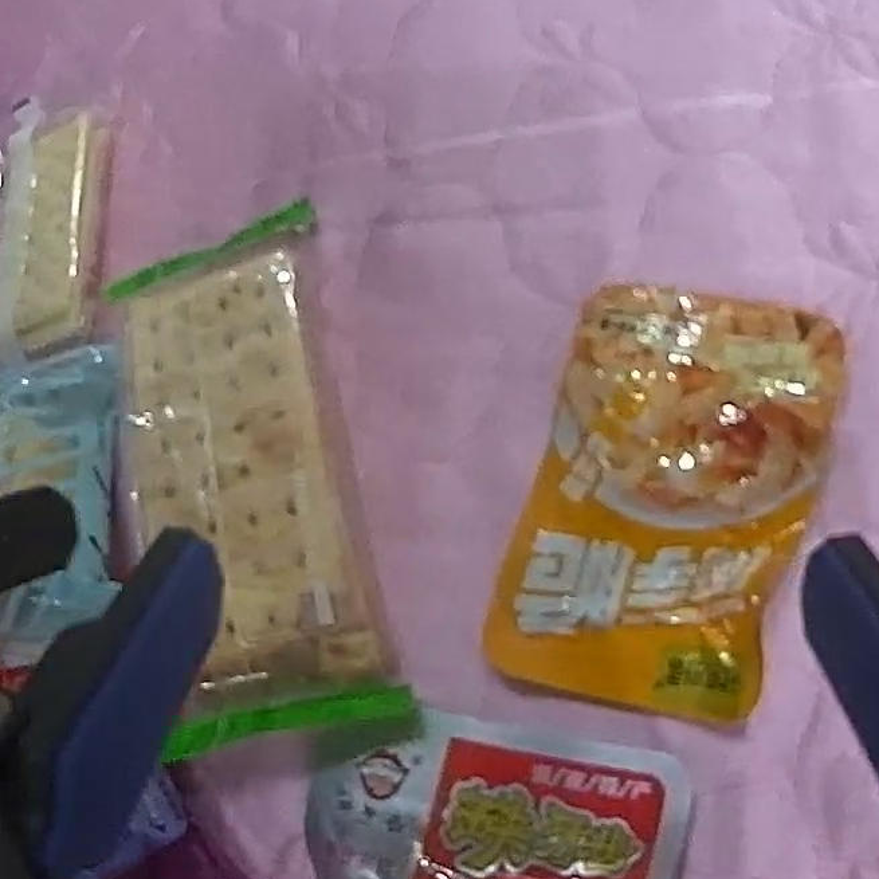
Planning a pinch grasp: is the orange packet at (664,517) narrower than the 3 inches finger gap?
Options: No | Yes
Yes
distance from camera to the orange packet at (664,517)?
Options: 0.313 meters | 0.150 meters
0.150 meters
